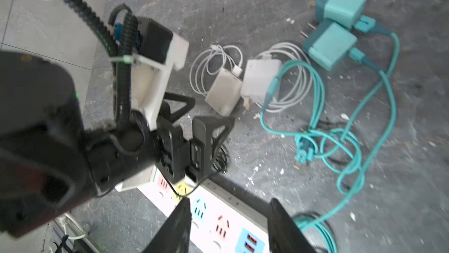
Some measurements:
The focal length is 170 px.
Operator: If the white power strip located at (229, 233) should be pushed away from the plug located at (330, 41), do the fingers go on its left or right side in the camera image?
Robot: Right
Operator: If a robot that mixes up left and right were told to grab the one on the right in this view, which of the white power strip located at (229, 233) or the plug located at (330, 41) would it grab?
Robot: The white power strip
